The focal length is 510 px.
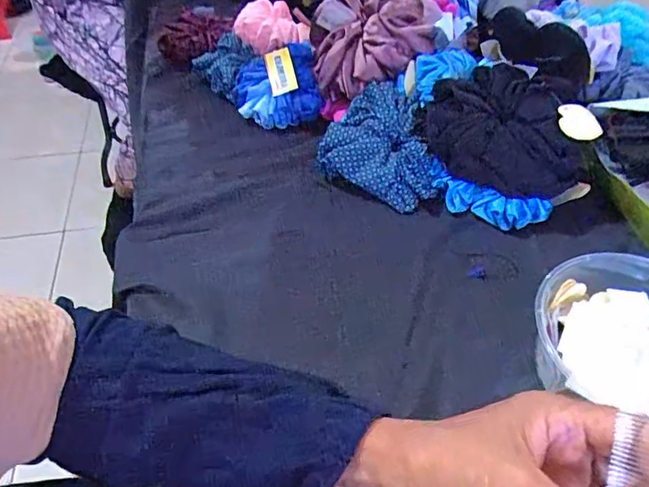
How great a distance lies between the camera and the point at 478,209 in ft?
1.61

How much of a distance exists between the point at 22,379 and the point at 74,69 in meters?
1.15

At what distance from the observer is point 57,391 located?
0.957 feet

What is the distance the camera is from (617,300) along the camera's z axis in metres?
0.38

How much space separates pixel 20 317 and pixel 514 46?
1.936 ft

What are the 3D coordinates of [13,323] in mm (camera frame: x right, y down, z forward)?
(-166, 43, 275)

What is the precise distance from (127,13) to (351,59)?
2.558ft

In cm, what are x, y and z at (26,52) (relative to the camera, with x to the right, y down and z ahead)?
(-126.8, -81.5, 218.6)

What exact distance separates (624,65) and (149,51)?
0.69m

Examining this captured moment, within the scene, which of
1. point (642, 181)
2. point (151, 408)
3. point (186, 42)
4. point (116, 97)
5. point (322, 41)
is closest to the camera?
point (151, 408)

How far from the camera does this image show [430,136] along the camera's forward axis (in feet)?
1.69

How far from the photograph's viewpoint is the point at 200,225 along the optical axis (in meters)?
0.49

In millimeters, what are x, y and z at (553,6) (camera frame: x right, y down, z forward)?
(352, -365, 791)

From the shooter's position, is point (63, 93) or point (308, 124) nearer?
point (308, 124)

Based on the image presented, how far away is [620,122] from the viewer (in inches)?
19.35

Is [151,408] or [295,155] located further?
[295,155]

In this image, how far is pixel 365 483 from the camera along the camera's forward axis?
0.24 metres

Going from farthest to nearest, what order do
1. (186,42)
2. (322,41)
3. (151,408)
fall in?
1. (186,42)
2. (322,41)
3. (151,408)

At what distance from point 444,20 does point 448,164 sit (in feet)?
0.84

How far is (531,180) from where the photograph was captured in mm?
492

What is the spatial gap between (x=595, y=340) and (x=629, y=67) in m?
0.43

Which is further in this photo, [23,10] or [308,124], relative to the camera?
[23,10]

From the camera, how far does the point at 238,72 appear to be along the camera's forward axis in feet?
2.04
